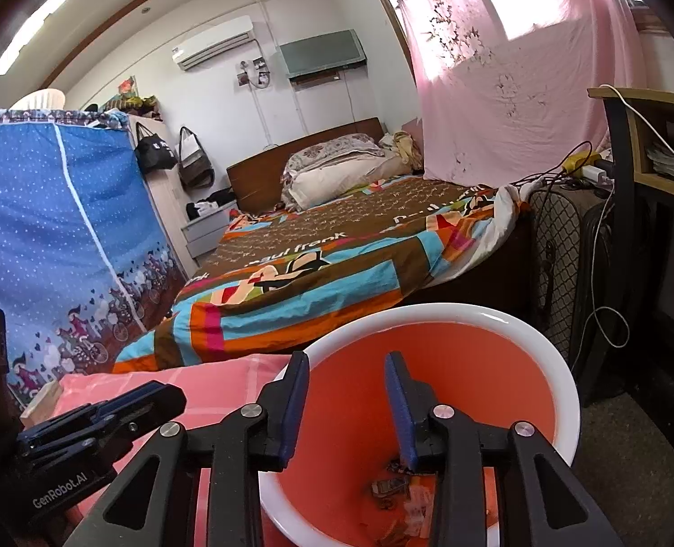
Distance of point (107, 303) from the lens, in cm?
I'd estimate 92.0 centimeters.
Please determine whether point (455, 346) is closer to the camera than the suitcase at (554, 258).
Yes.
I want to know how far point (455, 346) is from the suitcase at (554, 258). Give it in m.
Approximately 0.421 meters.
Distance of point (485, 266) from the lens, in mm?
The camera is 539 millimeters from point (485, 266).
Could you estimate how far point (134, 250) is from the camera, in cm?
About 123.6 centimeters.
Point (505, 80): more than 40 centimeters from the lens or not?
Yes.
